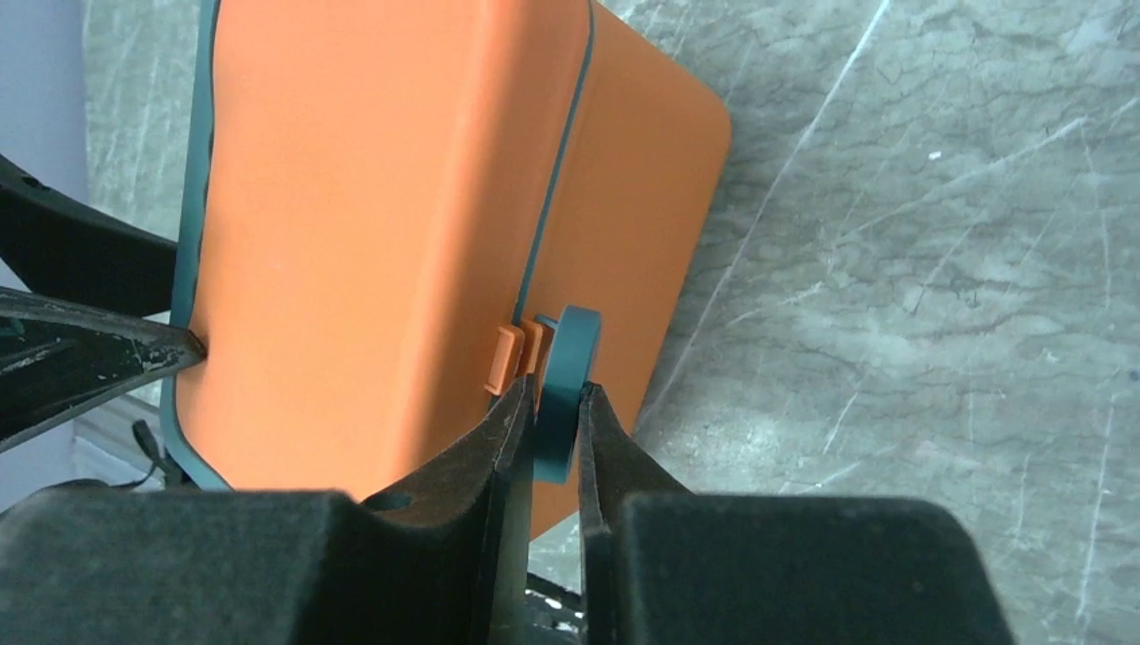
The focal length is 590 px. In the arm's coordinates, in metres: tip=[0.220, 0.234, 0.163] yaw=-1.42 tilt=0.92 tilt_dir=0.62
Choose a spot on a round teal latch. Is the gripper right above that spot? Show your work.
Round teal latch: at (580, 323)
Going straight down, the gripper lands at: (732, 336)
Offset right in the image ≈ 0.009 m (measured parallel to the ground, though from here the point appears left of the landing spot)
Offset up in the image ≈ 0.018 m
Image right, in the arm's axes = (cos(yaw), sin(yaw)) = (cos(-1.42), sin(-1.42)) = (0.150, -0.989)
Image up, in the arm's axes = (-sin(yaw), cos(yaw)) = (0.989, 0.150)
Move = offset right × image right + offset up × image up = 0.009 × (0.150, -0.989) + 0.018 × (0.989, 0.150) = (0.019, -0.006) m
Target = tip + move = (0.220, 0.234) + (0.019, -0.006) = (0.239, 0.228) m
Distance to move = √(0.019² + (-0.006)²) = 0.01992 m
Lined up (within 0.02 m)? 0.01992 < 0.02, so yes
